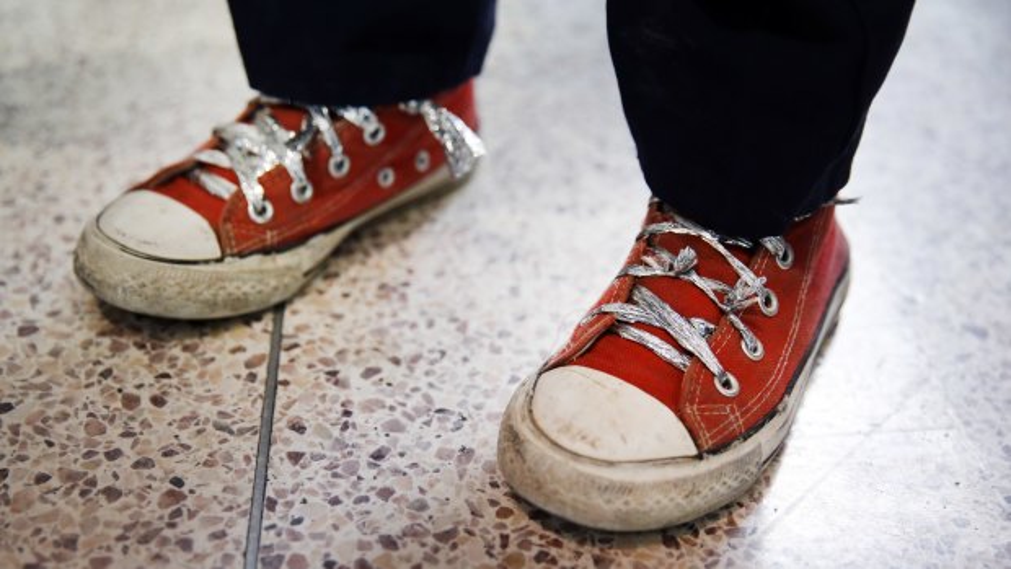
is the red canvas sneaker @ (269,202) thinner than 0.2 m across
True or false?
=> True
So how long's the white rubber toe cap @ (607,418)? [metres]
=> 0.057
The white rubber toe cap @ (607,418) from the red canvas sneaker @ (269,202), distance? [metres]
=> 0.175
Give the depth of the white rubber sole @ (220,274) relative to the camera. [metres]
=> 0.581
